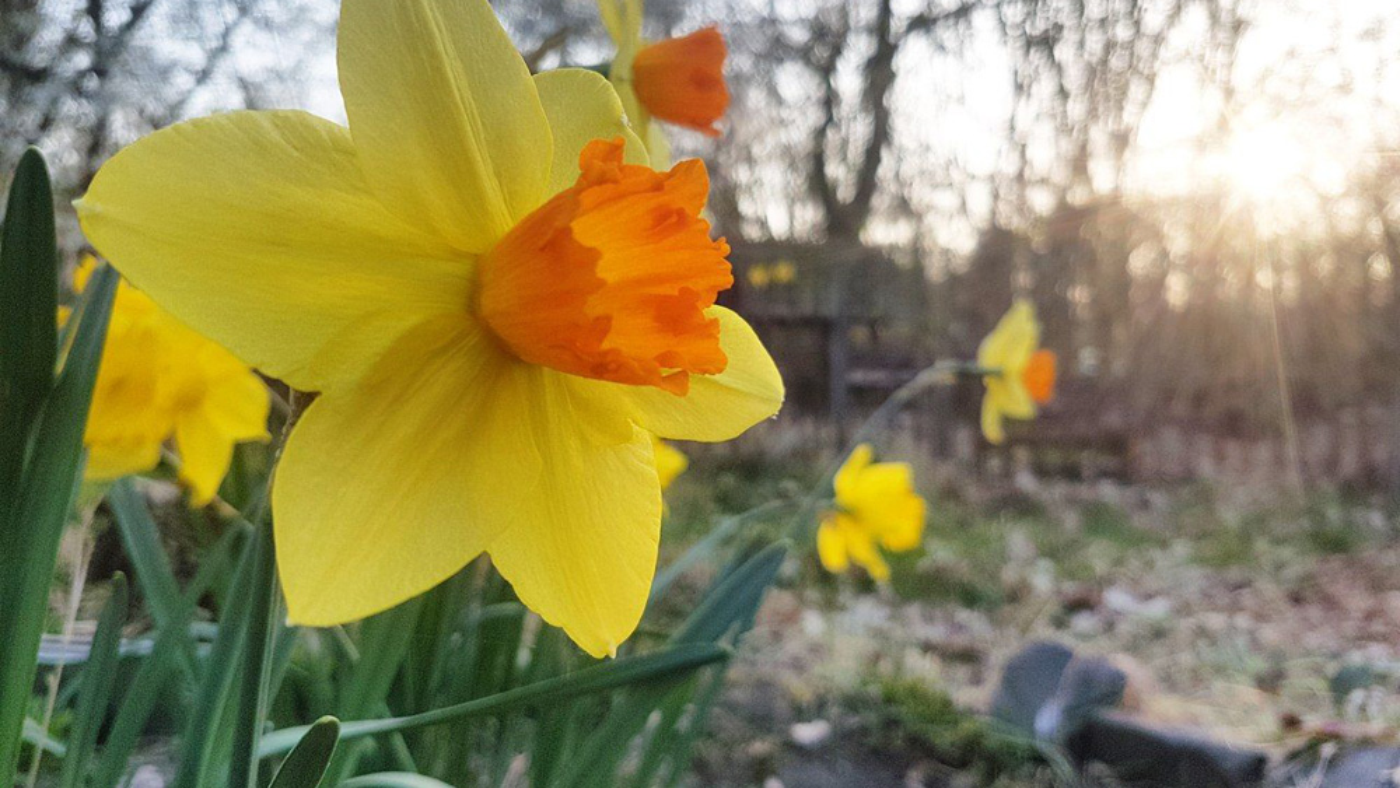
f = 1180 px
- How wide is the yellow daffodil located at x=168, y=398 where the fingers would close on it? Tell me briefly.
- 7 centimeters
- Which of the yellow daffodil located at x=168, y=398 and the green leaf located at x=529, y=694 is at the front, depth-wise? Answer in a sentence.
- I'd say the green leaf.
